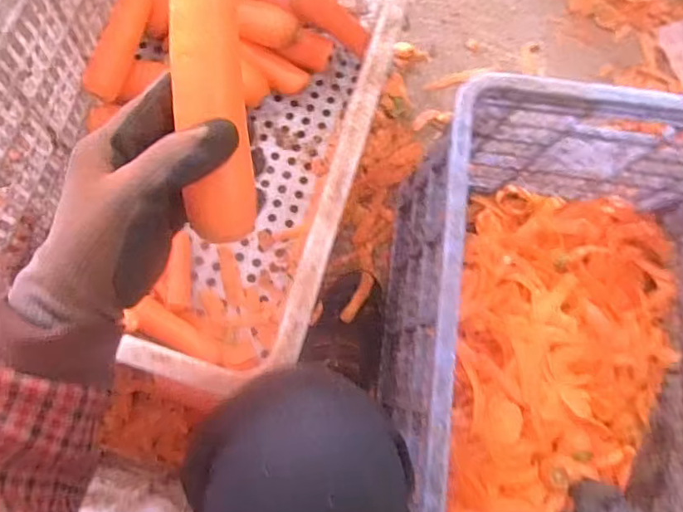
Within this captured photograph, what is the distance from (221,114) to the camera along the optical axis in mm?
313

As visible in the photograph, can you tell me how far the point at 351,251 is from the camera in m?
0.758

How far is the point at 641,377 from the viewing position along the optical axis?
0.724 meters

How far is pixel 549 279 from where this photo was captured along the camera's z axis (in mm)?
737

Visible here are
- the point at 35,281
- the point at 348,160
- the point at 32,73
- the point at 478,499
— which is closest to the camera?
the point at 35,281

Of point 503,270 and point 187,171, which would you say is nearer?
point 187,171

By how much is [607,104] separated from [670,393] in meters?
0.358

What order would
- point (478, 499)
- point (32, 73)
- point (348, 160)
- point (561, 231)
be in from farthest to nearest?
point (561, 231) → point (478, 499) → point (32, 73) → point (348, 160)

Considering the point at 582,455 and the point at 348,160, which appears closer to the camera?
the point at 348,160

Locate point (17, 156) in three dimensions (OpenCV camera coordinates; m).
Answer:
(-0.337, -0.104, 0.579)

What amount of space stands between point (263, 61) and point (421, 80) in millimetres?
226

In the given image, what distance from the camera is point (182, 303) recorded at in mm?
685

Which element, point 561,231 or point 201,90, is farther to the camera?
point 561,231

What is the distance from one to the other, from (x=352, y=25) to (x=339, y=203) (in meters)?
0.373

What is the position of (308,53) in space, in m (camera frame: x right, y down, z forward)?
(-0.046, -0.265, 0.761)

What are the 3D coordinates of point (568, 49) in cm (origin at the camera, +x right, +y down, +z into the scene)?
(31.0, -29.1, 85.1)

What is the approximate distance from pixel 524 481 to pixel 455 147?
38.7 centimetres

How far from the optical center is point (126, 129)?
303 millimetres

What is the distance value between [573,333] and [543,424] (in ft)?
0.344

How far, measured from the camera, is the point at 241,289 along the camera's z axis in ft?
2.330

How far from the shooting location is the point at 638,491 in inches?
17.97

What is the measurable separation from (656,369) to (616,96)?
342 millimetres

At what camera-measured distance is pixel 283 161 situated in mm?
752
